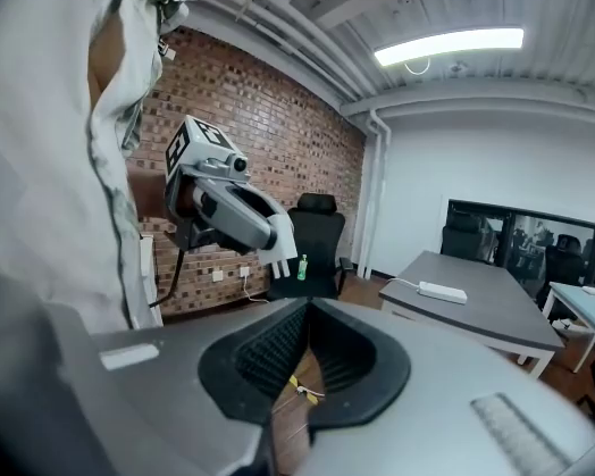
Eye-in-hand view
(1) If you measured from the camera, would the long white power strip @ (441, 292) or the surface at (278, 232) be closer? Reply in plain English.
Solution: Of the long white power strip @ (441, 292) and the surface at (278, 232), the lower depth value goes to the surface at (278, 232).
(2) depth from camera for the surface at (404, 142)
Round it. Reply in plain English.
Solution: From the viewpoint of this photo, the surface at (404, 142) is 194 cm away.
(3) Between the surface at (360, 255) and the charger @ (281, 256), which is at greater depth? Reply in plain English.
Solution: Between the surface at (360, 255) and the charger @ (281, 256), the greater distance from the camera belongs to the surface at (360, 255).
